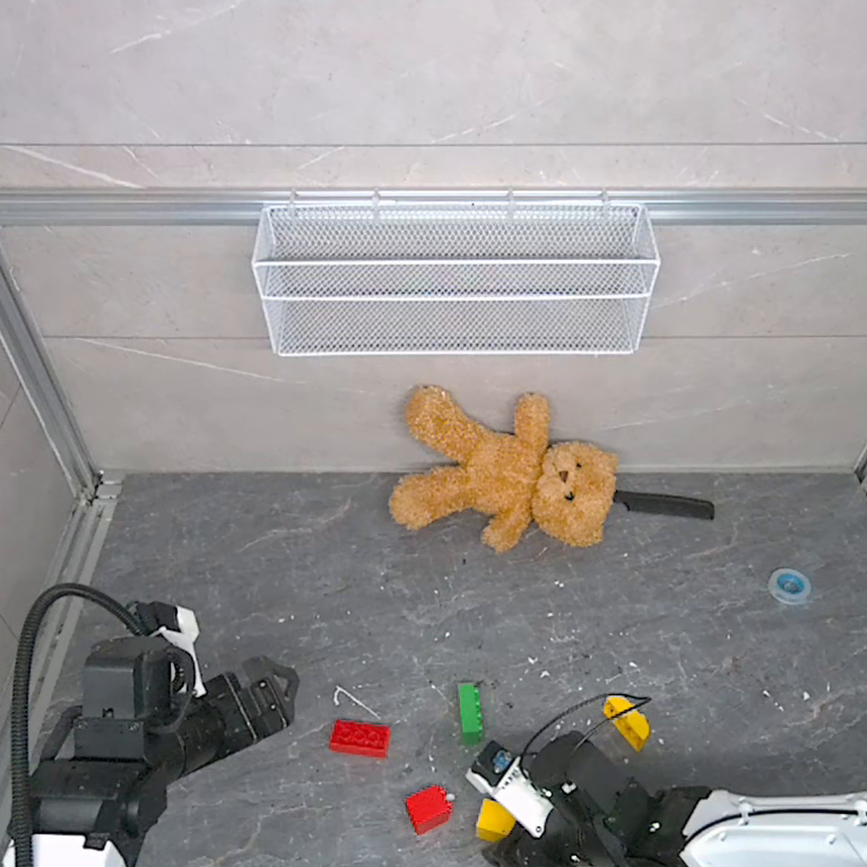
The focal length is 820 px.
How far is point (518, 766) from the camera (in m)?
0.785
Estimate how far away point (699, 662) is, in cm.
103.3
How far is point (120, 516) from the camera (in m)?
1.193
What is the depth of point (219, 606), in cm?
108.3
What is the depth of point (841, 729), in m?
0.976
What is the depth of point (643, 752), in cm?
95.4
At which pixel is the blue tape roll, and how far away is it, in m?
(789, 587), 1.103 m
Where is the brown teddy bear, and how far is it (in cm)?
(519, 478), 113.4 cm
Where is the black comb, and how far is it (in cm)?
(672, 505), 119.6 cm
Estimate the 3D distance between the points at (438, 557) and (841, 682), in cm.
53.5
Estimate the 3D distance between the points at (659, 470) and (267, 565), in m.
0.602
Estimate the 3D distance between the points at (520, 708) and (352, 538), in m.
0.346
